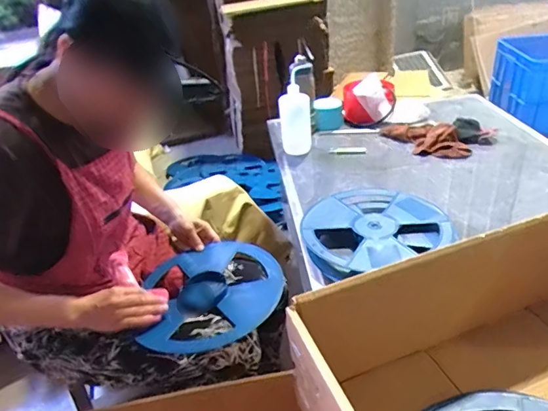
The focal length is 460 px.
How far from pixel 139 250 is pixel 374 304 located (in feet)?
2.006

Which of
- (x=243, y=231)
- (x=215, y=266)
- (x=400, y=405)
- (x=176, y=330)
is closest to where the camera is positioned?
(x=400, y=405)

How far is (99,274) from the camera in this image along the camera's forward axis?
954mm

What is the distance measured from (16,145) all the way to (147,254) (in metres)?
0.397

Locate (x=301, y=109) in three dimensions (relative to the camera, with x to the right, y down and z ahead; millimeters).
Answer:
(85, -293, 1394)

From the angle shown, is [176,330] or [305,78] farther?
[305,78]

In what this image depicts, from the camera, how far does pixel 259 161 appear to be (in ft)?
7.438

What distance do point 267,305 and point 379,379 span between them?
242 millimetres

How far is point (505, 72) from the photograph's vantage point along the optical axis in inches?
96.97

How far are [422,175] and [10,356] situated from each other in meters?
1.332

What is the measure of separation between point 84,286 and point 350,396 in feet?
1.813

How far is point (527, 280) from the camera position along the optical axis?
0.749 meters

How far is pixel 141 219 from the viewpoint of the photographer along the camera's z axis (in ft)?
3.661

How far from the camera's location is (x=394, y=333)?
2.310 feet

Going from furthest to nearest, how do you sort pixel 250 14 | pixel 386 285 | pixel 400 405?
pixel 250 14 > pixel 400 405 > pixel 386 285

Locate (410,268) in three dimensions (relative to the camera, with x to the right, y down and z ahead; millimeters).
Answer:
(195, 90, 653)

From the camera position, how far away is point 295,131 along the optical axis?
54.37 inches

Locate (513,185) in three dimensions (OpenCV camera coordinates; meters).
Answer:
(0.608, -0.051, 1.159)

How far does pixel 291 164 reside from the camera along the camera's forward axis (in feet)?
4.712

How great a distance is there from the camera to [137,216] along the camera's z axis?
1.132 m

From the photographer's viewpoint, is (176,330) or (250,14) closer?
(176,330)

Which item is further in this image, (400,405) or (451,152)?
(451,152)

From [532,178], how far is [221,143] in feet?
5.347
